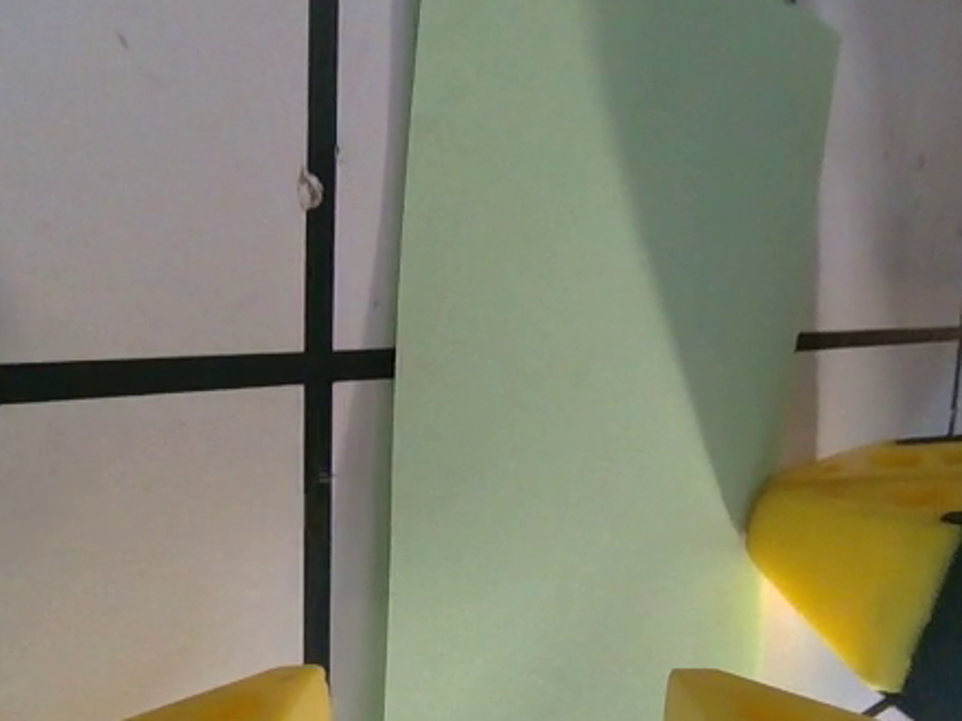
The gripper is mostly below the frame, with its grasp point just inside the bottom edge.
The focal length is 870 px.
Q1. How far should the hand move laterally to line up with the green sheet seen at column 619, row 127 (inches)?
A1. 0.8 right

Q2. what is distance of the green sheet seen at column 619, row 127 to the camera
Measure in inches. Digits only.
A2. 5.3

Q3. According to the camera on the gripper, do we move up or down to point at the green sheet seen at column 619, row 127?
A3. up

